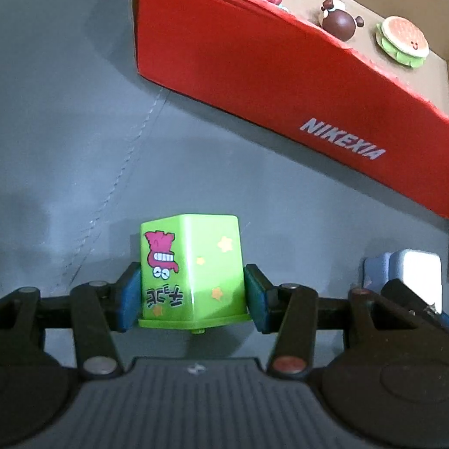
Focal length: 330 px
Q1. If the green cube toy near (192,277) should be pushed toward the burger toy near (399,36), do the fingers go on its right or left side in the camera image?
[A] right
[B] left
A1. B

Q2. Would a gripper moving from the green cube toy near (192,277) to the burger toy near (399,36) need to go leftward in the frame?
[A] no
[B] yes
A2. A

